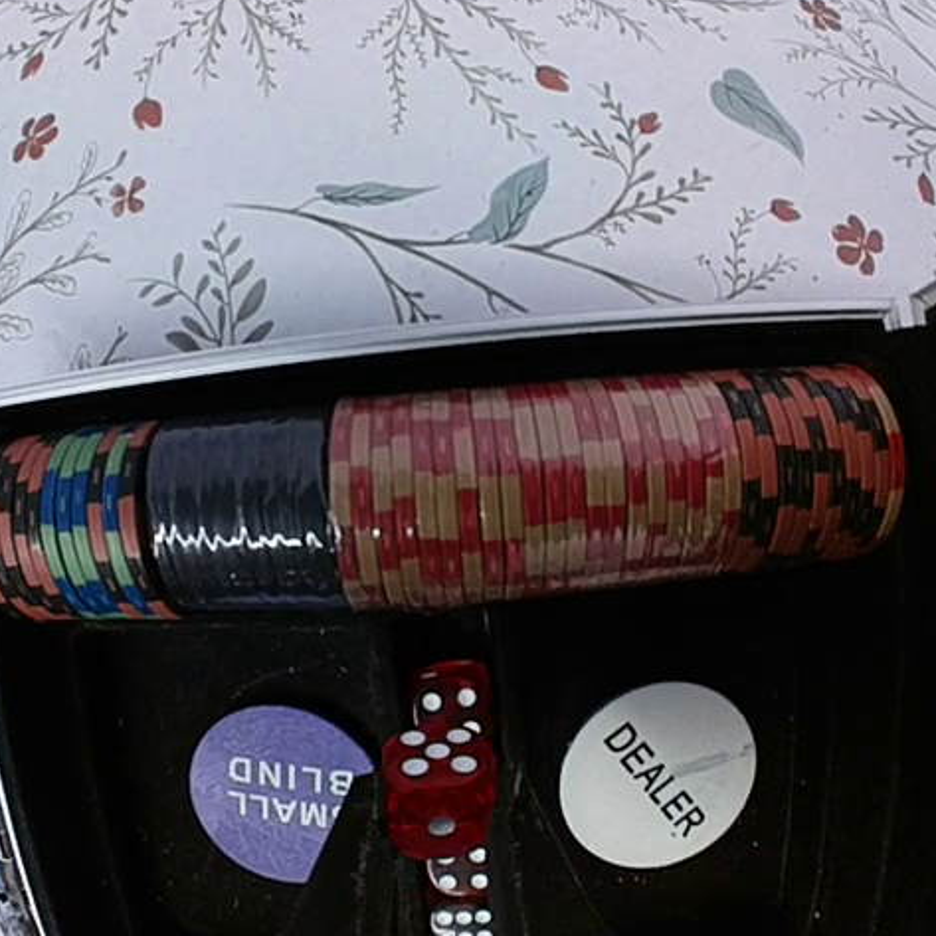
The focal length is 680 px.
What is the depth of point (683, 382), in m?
0.114
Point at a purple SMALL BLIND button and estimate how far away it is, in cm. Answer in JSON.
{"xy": [274, 776], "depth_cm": 13.9}
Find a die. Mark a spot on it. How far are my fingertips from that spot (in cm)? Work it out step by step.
Where the fingertips would meet: pixel (442, 802), depth ≈ 9.3 cm
Die: pixel (450, 689), depth ≈ 12.9 cm
Ahead = object depth - fingertip depth = 12.9 - 9.3 = 3.6 cm
Right of the fingertips ≈ 0.2 cm
Down from the fingertips ≈ -0.6 cm
Straight-line distance = √(ahead² + right² + down²) = √(3.6² + 0.2² + (-0.6)²) = 3.7 cm
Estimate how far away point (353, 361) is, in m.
0.121
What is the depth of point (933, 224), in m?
0.149
